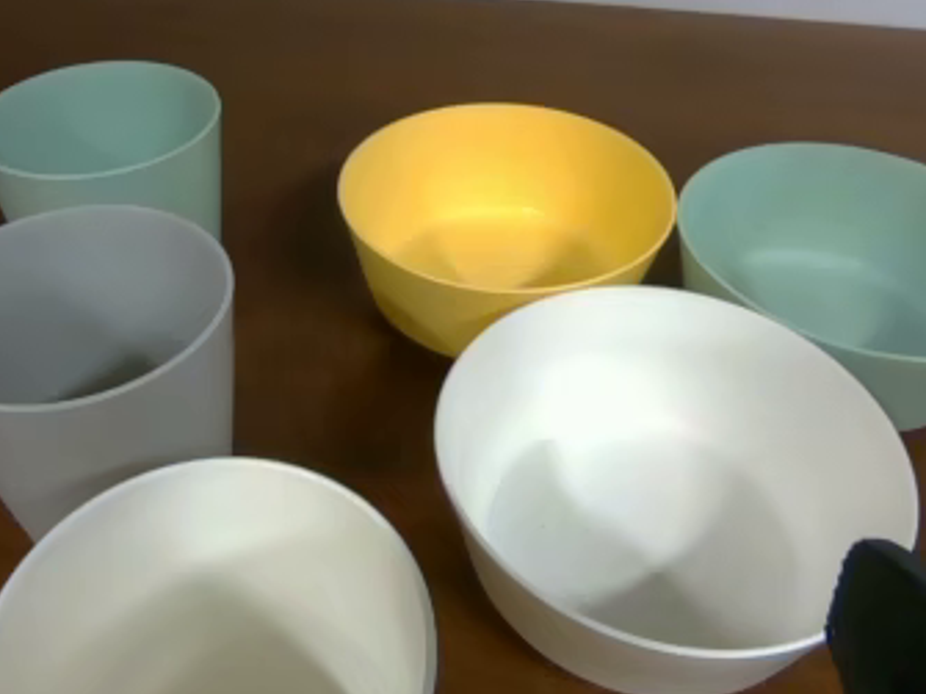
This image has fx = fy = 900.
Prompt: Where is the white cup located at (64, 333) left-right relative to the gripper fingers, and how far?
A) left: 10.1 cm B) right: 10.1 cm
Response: A) left: 10.1 cm

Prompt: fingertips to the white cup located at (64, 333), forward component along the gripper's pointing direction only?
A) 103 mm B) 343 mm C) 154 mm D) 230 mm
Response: C) 154 mm

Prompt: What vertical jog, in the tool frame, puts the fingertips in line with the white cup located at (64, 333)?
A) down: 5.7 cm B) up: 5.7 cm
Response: A) down: 5.7 cm

